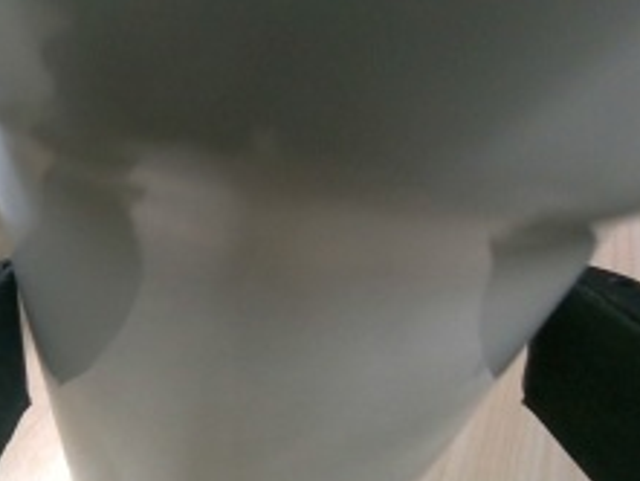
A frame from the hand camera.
the depth at the surface at [479, 447]?

197 millimeters.

What distance separates the surface at [577, 354] from the camera?

90 millimeters.

How far does the camera sit from the surface at [603, 375]?

86 millimeters.

How far is the surface at [493, 476] beyond the surface at [21, 465] as seen from the camera?

30 millimeters.

More than 400 millimeters between the camera and the surface at [490, 424]?

Nope.

If I'm looking through this camera, how far away is the surface at [36, 444]?

165 millimeters.

